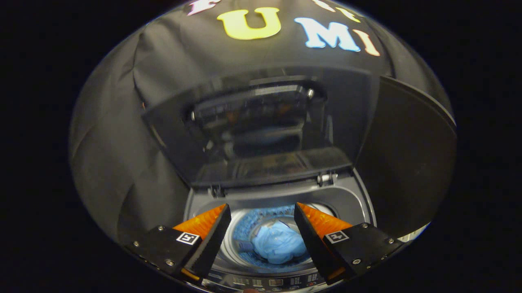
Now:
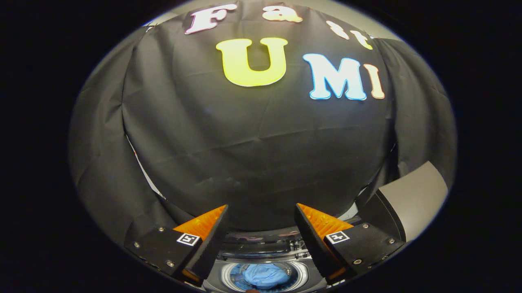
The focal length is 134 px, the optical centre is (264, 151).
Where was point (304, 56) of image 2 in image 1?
[295, 19]
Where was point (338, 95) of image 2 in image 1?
[332, 45]
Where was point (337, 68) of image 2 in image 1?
[327, 27]
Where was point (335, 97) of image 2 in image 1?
[330, 47]
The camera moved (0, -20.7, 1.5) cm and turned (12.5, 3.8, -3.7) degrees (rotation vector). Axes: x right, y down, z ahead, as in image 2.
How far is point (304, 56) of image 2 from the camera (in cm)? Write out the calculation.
Same point in image 1: (295, 19)
Lens distortion: too large to triangulate
Depth ≈ 47.4 cm
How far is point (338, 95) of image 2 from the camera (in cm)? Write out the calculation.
Same point in image 1: (332, 45)
Lens distortion: too large to triangulate
Depth ≈ 57.2 cm
